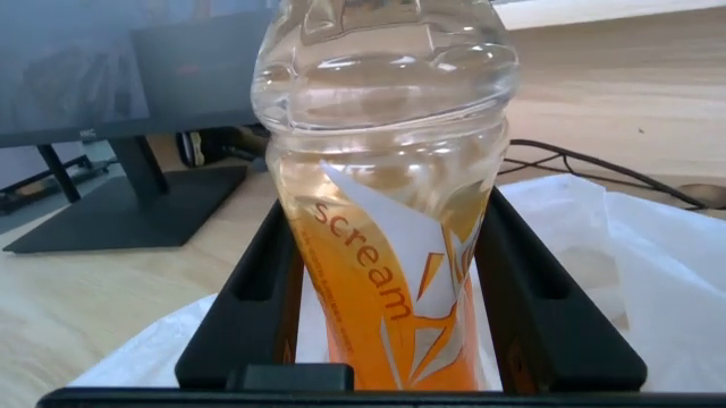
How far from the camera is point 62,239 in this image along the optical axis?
41.4cm

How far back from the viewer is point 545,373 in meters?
0.068

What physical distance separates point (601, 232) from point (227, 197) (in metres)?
0.395

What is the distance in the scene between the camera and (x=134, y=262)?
36.7 cm

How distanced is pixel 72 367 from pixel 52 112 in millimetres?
281

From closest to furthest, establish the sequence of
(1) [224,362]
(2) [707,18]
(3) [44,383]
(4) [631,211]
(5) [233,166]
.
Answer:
1. (1) [224,362]
2. (4) [631,211]
3. (3) [44,383]
4. (2) [707,18]
5. (5) [233,166]

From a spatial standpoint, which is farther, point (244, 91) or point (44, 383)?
point (244, 91)

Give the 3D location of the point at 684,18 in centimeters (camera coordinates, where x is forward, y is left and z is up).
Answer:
(30.4, -26.2, 15.1)

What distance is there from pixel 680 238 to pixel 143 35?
44.1cm

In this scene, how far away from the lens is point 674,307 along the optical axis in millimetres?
136

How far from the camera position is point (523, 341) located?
0.255 feet

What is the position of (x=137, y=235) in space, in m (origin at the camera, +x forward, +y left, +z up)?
(0.395, 0.240, -0.034)

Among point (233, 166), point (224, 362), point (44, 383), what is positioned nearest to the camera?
point (224, 362)

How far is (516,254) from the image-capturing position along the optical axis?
0.091 meters

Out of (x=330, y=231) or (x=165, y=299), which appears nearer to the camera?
(x=330, y=231)

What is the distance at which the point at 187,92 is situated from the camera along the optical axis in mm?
368

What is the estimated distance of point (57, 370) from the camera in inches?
10.47

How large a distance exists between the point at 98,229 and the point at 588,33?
54.3 cm

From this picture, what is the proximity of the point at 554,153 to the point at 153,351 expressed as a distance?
391 mm

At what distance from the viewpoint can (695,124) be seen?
0.335 meters

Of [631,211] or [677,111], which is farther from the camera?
[677,111]

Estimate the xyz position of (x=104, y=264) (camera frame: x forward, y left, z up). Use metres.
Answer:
(0.373, 0.261, -0.062)

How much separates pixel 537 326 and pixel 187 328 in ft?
0.449
